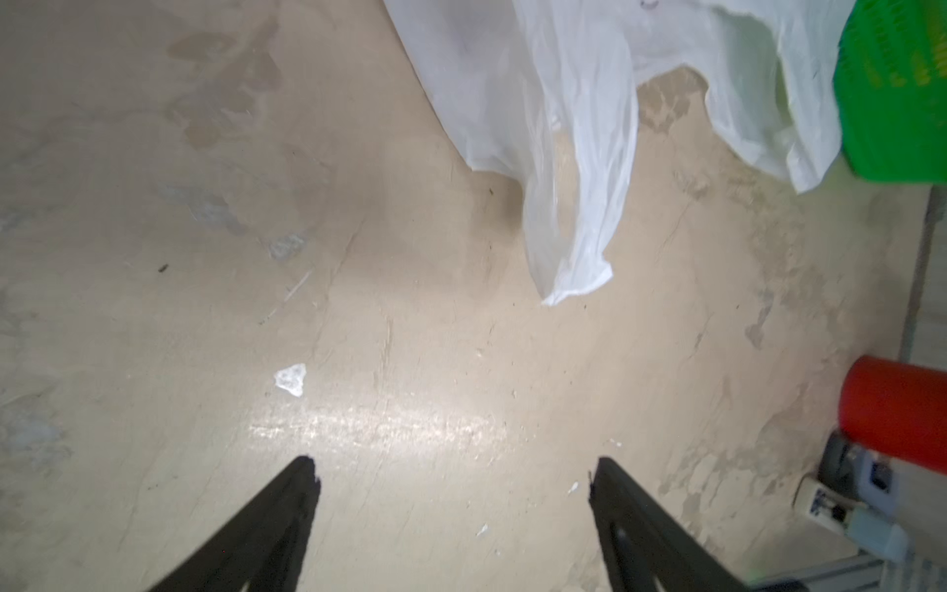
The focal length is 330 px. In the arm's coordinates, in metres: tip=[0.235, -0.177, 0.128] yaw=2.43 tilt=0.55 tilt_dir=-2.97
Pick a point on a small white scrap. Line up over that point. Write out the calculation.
Small white scrap: pixel (292, 380)
Spot straight below the gripper: (390, 364)
Error right in the picture ≈ -0.055 m
Error up in the picture ≈ -0.004 m
Picture right, in the arm's axes = (cos(yaw), sin(yaw)) = (cos(2.43), sin(2.43)) = (-0.757, 0.653)
Picture up, in the arm's axes = (-sin(yaw), cos(yaw)) = (-0.653, -0.757)
Move = error right × picture right + error up × picture up = -0.055 × (-0.757, 0.653) + (-0.004) × (-0.653, -0.757) = (0.044, -0.033) m
Goal = tip + move = (0.235, -0.177) + (0.044, -0.033) = (0.279, -0.210) m
Length of the move = √(0.044² + (-0.033)²) = 0.055 m
Lined up already (within 0.02 m)? 0.055 ≥ 0.02, so no
